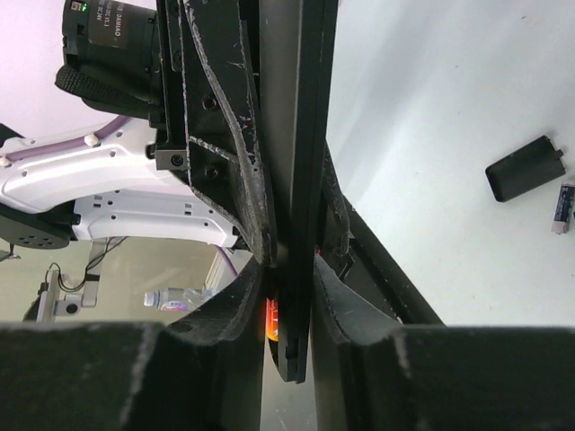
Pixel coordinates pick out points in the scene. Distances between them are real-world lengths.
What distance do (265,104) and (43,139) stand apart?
0.32 metres

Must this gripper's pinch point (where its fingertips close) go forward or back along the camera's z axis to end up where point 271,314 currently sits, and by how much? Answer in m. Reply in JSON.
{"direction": "back", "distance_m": 0.018}

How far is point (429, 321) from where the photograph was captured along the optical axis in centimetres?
38.1

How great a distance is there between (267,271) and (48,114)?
69.9cm

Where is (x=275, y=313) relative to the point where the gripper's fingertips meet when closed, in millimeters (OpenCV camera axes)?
(-5, 19, -19)

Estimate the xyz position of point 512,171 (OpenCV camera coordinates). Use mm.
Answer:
(199, -41, 313)

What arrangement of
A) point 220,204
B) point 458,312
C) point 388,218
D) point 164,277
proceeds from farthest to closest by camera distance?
point 164,277
point 388,218
point 458,312
point 220,204

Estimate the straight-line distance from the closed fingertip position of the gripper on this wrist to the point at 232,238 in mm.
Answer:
321

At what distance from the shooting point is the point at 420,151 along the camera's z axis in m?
0.42

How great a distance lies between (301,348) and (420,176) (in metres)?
0.33

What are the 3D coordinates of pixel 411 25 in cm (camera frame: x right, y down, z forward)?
(15.8, -25.3, 45.8)

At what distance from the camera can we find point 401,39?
18.49 inches

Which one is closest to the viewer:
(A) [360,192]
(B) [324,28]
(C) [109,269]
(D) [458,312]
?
(B) [324,28]

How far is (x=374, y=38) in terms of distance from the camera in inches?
20.51

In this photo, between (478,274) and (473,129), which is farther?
(473,129)

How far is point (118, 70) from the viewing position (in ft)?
0.67

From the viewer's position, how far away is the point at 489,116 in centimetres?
34.6

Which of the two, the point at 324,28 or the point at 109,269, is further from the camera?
the point at 109,269

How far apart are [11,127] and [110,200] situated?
0.39m

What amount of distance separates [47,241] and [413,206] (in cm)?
41.5

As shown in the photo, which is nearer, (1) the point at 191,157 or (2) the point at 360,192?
(1) the point at 191,157

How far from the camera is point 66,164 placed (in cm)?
30.7

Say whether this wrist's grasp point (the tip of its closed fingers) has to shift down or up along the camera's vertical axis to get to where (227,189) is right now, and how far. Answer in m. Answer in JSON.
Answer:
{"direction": "up", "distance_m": 0.029}

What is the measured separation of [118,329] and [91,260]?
0.89m

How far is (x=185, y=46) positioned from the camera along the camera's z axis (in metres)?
0.14

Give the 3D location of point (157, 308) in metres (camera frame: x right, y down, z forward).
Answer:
(-0.315, 0.214, 0.826)

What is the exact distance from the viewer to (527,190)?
30.2 cm
